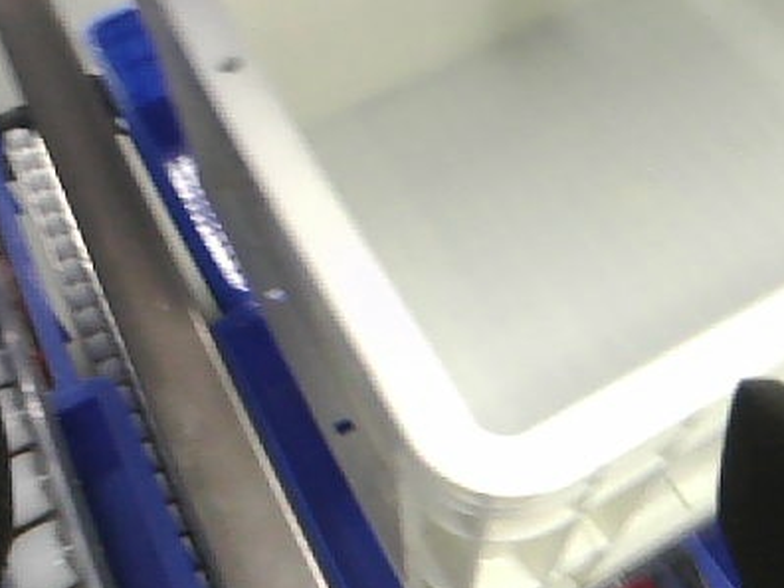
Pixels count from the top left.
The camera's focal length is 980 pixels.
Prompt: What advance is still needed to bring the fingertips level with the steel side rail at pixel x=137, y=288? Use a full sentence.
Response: Only counting the approach direction, the steel side rail at pixel x=137, y=288 is forward of the fingertip plane by 31.9 cm.

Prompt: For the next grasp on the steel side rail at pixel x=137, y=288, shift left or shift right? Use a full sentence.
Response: The side of the gripper that the steel side rail at pixel x=137, y=288 is on is the left.

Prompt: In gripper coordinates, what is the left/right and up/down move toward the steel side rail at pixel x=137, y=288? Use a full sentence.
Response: To line the gripper up with the steel side rail at pixel x=137, y=288 in its own frame, it should move 10.5 cm to the left and 13.5 cm down.

